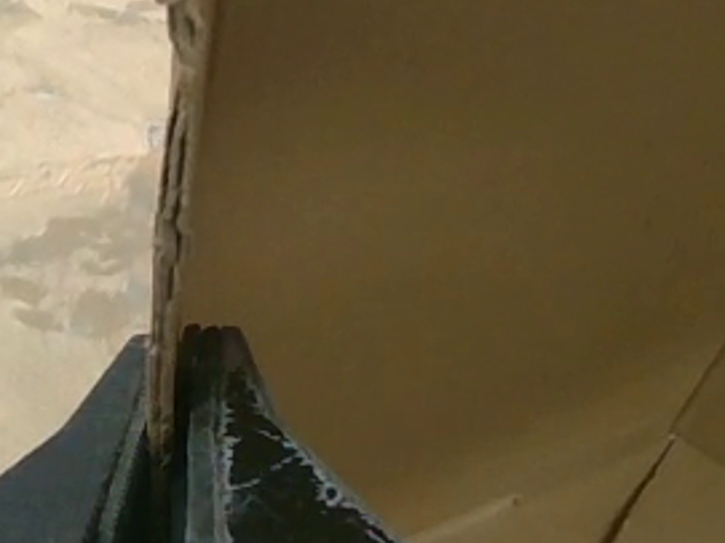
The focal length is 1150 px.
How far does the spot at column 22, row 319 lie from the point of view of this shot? 13.2 inches
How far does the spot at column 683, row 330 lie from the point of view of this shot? 11.6 inches
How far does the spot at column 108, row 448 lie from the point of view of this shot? 4.0 inches
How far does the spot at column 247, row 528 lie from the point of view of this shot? 3.4 inches
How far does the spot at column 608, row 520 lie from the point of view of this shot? 13.1 inches
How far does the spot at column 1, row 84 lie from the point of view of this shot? 16.0 inches
